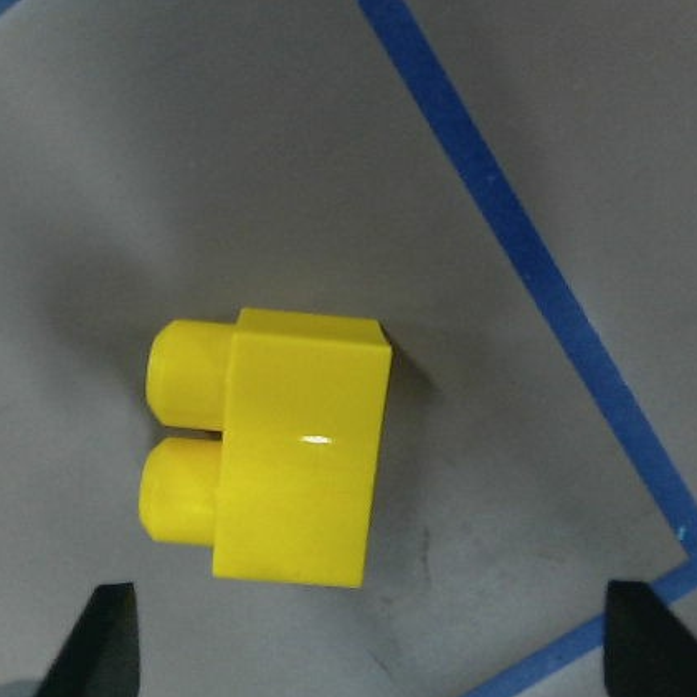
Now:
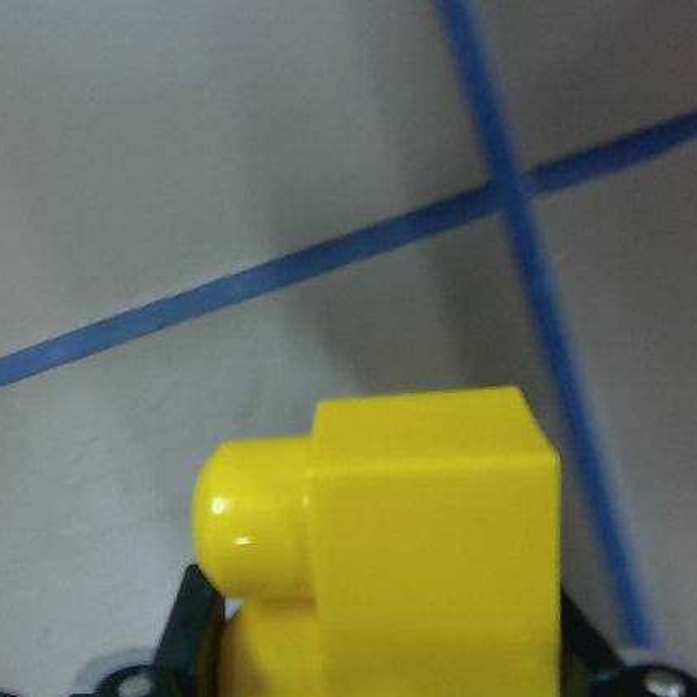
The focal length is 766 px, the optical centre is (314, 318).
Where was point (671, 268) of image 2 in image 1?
out of view
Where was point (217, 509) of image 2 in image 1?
moved
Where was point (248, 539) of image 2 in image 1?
moved
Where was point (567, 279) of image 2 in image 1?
out of view
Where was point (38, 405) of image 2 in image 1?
out of view
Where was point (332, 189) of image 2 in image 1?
out of view
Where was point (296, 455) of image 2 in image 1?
moved
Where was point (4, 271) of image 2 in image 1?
out of view
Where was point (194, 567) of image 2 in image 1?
moved
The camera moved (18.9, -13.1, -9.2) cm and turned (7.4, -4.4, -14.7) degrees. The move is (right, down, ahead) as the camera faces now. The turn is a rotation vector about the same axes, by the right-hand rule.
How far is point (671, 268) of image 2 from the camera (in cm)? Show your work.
Match in image 1: out of view, so can't triangulate
Depth by eye ≈ 25.5 cm
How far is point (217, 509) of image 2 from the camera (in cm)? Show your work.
Match in image 1: it moved, so can't triangulate
Depth by eye ≈ 13.8 cm
